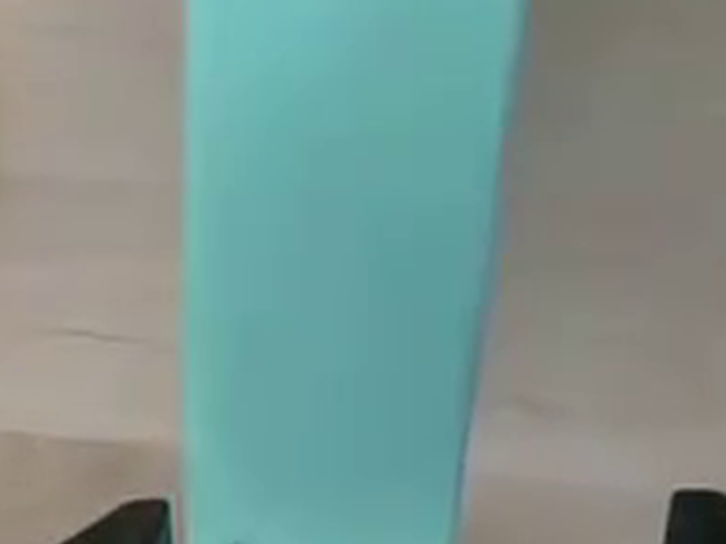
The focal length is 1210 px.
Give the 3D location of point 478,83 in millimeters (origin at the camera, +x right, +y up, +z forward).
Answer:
(9, 15, 99)

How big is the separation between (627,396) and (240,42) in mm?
94

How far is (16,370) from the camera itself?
18.2cm

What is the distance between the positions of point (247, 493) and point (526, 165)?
0.058m

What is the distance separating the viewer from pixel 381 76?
99 mm

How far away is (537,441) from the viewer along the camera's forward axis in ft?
0.585

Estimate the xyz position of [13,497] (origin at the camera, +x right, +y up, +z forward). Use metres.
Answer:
(-0.059, -0.038, 0.200)

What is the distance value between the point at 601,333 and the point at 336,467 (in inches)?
2.43

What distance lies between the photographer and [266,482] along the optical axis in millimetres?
116

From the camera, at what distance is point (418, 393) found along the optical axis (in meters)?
0.111

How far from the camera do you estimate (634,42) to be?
141 mm

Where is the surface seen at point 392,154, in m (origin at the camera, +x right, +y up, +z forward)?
(0.002, 0.010, 0.101)

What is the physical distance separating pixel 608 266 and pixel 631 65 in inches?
1.11

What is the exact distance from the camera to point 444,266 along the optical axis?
0.347 ft

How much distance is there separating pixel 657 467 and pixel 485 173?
0.091 meters

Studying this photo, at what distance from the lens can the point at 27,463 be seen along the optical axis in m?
0.194

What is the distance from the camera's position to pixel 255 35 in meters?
0.098
